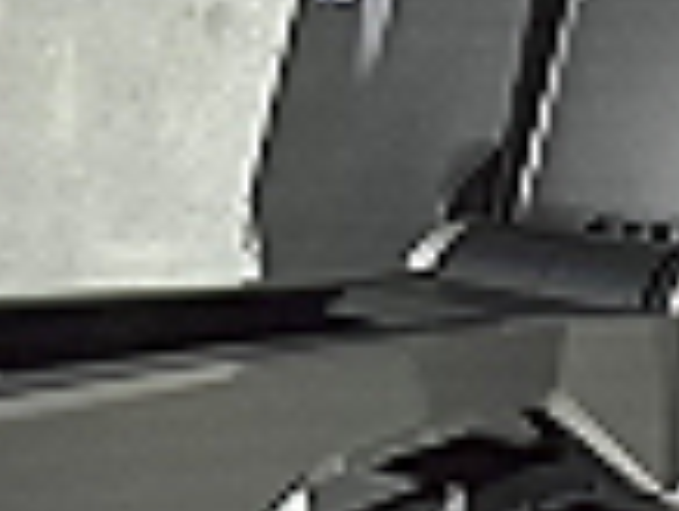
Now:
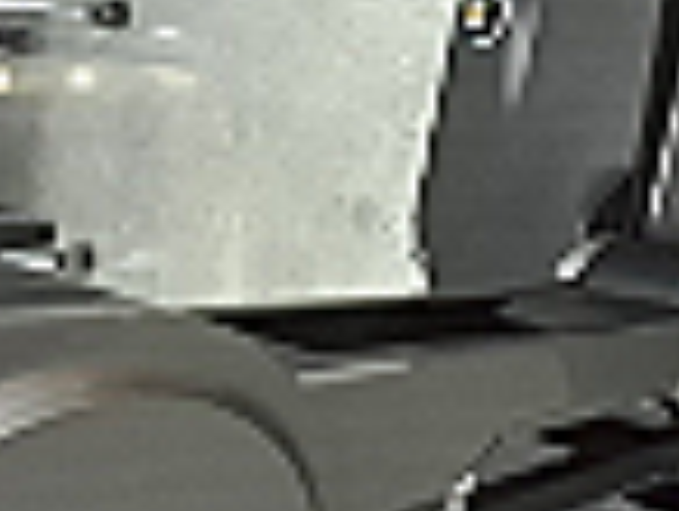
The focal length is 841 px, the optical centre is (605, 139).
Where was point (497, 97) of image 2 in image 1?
[350, 62]
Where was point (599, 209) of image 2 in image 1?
[461, 189]
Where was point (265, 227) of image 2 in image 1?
[85, 215]
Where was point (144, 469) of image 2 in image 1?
out of view
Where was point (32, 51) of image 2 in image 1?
out of view
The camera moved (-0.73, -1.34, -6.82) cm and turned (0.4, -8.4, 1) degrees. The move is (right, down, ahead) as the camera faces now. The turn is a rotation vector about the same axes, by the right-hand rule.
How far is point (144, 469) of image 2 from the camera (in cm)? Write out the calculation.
Match in image 1: out of view, so can't triangulate
Estimated depth ≈ 17.4 cm
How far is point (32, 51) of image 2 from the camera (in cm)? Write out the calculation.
Match in image 1: out of view, so can't triangulate
Estimated depth ≈ 195.1 cm
